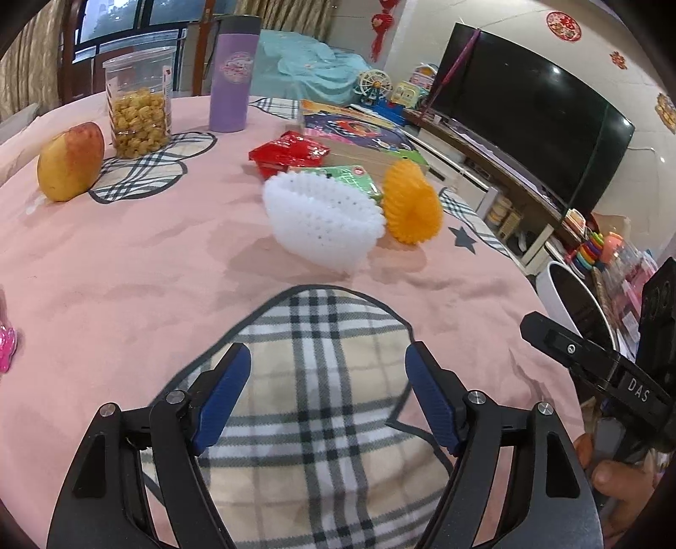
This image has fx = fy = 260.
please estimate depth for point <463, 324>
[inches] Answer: 7.6 in
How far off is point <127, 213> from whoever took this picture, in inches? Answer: 7.0 in
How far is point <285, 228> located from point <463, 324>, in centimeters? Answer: 15.9 cm
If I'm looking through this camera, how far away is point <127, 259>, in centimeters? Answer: 15.0 cm
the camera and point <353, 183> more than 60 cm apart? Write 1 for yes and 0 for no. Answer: 0
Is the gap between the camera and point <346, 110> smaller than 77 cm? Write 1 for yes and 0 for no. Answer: 1
